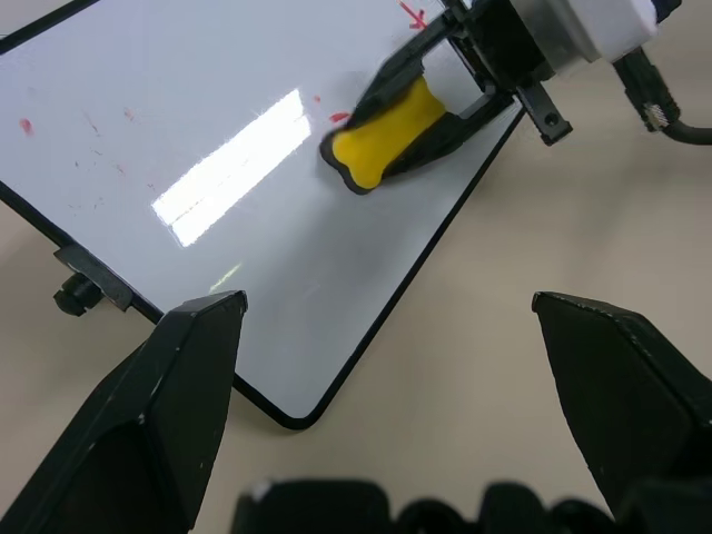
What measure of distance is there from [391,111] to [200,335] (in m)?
0.17

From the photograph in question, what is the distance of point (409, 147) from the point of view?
218 mm

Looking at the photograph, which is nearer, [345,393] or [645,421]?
[645,421]

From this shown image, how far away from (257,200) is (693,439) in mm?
175

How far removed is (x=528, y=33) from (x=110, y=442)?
7.75 inches

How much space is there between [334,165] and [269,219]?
0.04m

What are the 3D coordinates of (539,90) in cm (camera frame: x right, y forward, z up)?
(8.0, 19.1, 7.9)

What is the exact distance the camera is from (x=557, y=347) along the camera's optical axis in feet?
0.31

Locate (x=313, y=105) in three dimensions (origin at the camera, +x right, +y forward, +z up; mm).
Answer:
(-22, 219, 83)

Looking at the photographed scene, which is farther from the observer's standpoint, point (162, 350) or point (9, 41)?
point (9, 41)

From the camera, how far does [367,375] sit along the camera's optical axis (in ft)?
0.72

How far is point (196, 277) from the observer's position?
0.18 m

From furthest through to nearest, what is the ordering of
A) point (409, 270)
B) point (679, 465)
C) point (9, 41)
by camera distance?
point (409, 270), point (9, 41), point (679, 465)

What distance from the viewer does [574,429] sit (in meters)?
0.09

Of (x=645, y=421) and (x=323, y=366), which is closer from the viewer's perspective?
(x=645, y=421)

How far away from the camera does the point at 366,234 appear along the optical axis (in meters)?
0.22

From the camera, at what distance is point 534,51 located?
0.592ft

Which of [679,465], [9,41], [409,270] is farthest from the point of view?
[409,270]

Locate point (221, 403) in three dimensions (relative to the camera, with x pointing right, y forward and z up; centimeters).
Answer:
(-2.6, 8.5, -2.6)

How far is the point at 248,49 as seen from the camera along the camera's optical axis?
0.21 meters

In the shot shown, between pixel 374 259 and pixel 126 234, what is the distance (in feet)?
0.37

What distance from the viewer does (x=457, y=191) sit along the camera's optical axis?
0.25 meters

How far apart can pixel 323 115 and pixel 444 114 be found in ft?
0.20
